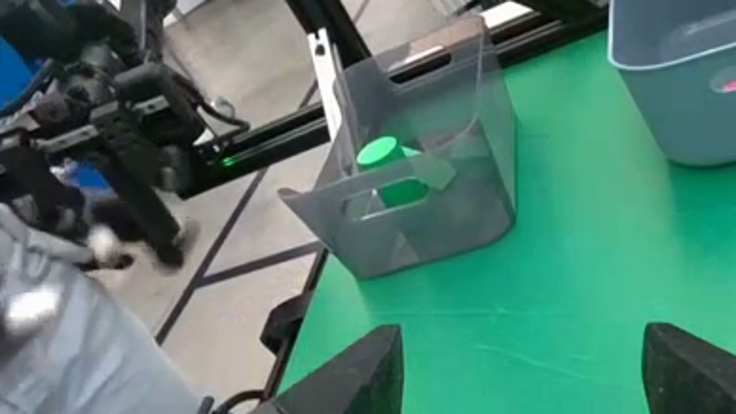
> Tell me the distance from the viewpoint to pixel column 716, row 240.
286 mm
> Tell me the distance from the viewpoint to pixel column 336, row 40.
580 mm
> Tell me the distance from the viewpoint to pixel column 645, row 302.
282 mm
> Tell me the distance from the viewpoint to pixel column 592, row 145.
404 mm
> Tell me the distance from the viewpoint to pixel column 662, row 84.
287 mm
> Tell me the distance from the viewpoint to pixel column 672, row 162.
347 mm
